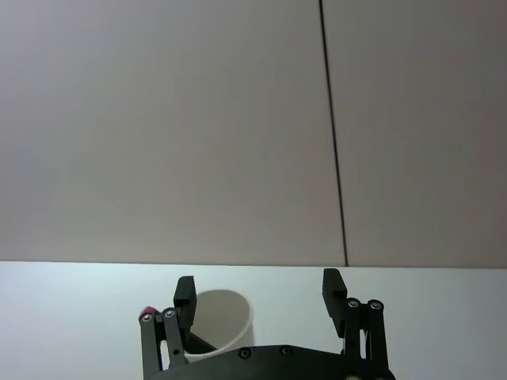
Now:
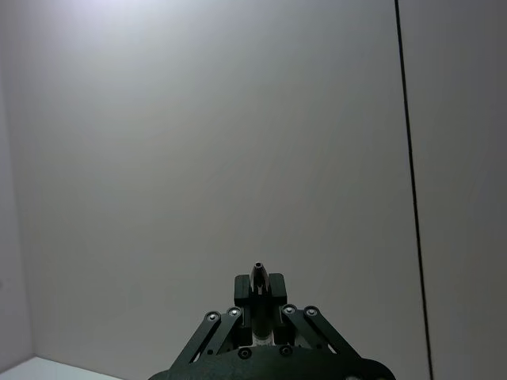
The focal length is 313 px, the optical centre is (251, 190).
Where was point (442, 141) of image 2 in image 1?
out of view
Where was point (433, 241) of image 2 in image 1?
[332, 60]
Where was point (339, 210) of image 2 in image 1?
[235, 38]
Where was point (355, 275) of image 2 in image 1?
[258, 111]
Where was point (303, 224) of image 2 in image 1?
[200, 62]
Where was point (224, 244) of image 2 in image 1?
[120, 101]
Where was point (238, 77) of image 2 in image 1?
out of view
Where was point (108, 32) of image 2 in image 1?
out of view
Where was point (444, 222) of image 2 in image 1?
[342, 36]
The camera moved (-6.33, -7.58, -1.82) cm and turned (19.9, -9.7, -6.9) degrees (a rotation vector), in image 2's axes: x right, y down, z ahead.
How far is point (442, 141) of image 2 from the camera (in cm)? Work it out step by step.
Match in image 1: out of view, so can't triangulate
Estimated depth ≈ 39.5 cm
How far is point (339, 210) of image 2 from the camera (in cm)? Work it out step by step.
Match in image 1: (235, 38)
Lens distortion: small
With the camera's turn undone = (235, 38) rotated by (-19.9, 9.7, 6.9) degrees = (298, 159)
Disparity in y = 159 − 210 = -51 px
Pixels from centre = 159 − 190 = -31 px
Depth = (focal length × move down − pixels from centre × move ahead) / disparity = (313 × (-7.58) − (-31) × (-1.82)) / (-51) = (-2372.54 − 56.42) / (-51) = -2428.96 / (-51) = 47.6 cm
